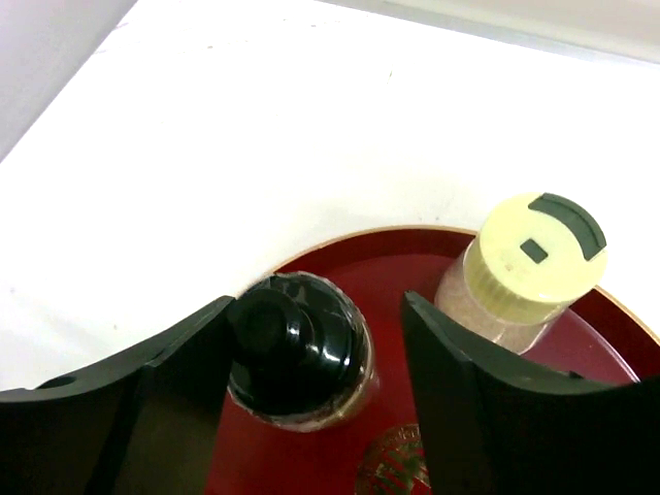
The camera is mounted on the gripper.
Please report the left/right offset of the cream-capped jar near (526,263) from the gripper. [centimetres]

7.9 cm right

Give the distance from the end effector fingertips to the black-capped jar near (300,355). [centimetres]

around 2.0 cm

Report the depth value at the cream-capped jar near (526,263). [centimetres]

around 15.3 cm

